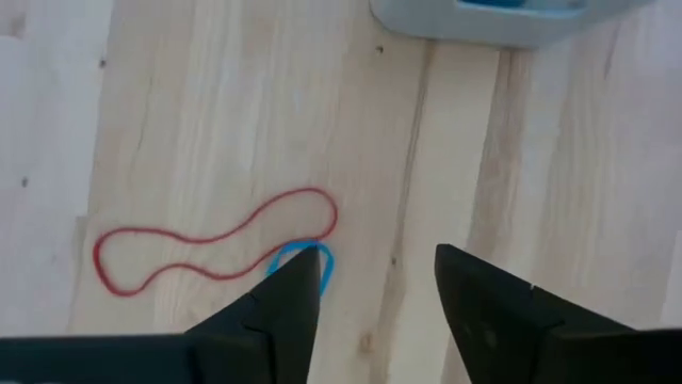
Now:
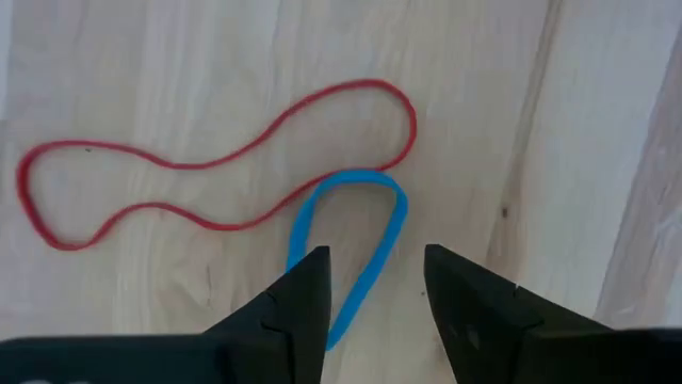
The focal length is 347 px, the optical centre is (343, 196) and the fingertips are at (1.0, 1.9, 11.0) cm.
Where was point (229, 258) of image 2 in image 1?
[226, 296]
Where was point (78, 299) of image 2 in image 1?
[129, 326]
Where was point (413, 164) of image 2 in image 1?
[337, 235]
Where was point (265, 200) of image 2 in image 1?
[248, 259]
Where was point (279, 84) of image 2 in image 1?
[255, 192]
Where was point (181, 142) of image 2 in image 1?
[195, 227]
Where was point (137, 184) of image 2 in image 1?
[168, 252]
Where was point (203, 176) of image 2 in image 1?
[209, 246]
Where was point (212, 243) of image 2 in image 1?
[215, 288]
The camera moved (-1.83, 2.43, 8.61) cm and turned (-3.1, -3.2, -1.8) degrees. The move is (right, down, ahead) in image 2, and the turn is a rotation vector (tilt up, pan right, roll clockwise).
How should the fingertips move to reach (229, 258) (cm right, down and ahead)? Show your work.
Same point in image 1: (226, 296)
Lens distortion: small, but the parallax is too slight for a reliable depth
Depth by eye ≈ 12.9 cm
Right of the camera = (x - centre x) × depth / focal length = (229 - 343) × 12.9 / 347 = -4.2 cm
Down from the camera = (y - centre y) × depth / focal length = (258 - 196) × 12.9 / 347 = 2.3 cm
From the fingertips = (right, down, depth) - fingertips = (-4.2, 2.3, 12.9) - (1.0, 1.9, 11.0) = (-5.2, 0.4, 1.9) cm
Would the fingertips close on that exact spot? no
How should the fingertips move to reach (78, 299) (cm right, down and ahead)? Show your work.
Same point in image 1: (129, 326)
Lens distortion: small
Without the rotation = (129, 326) rotated by (3.1, 3.2, 1.8) degrees = (155, 295)
Disparity in x = 155 - 78 = 77 px
Pixels from centre = 155 - 343 = -188 px
Depth = (focal length × move right - pixels from centre × move ahead) / disparity = (347 × (-1.83) - (-188) × 8.61) / 77 = (-635.01 - (-1618.68)) / 77 = 983.67 / 77 = 12.8 cm
Right of the camera ≈ -9.9 cm
Down from the camera ≈ 3.9 cm
From the fingertips = (right, down, depth) - fingertips = (-9.9, 3.9, 12.8) - (1.0, 1.9, 11.0) = (-10.9, 2.0, 1.8) cm
Would the fingertips close on that exact spot? no
